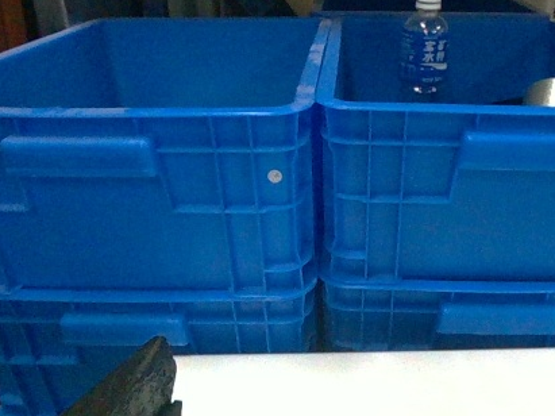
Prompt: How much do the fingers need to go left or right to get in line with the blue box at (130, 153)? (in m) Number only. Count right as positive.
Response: -0.159

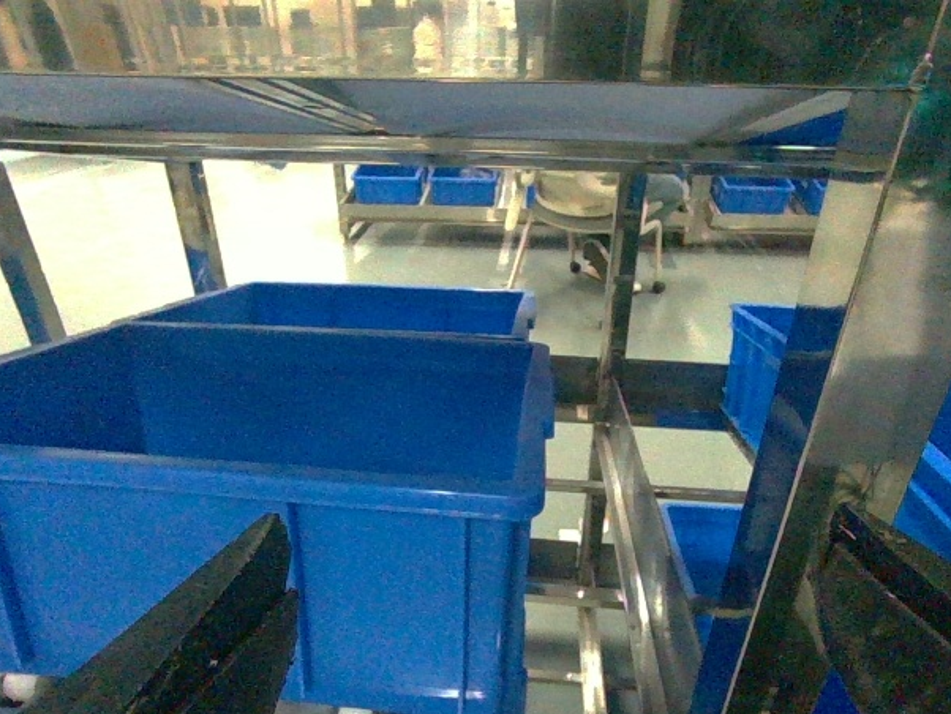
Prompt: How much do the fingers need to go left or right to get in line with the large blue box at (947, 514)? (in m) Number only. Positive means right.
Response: 0.264

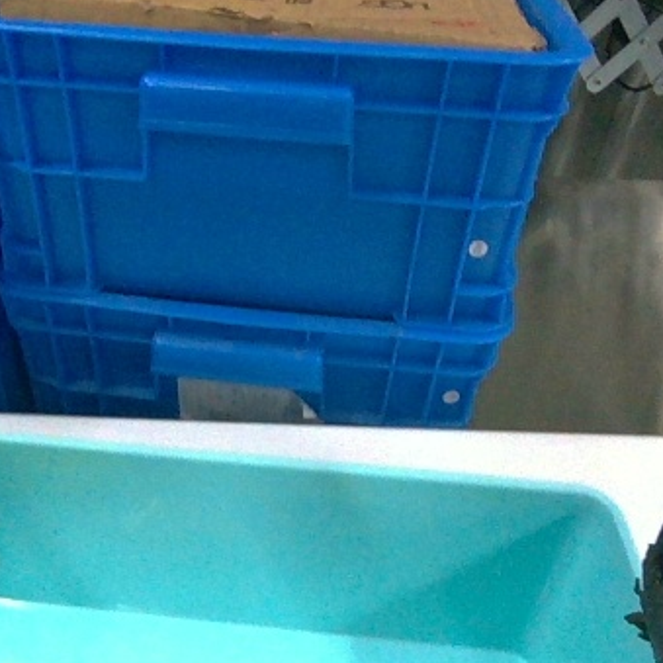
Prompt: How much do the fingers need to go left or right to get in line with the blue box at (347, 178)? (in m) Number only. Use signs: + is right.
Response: 0.039

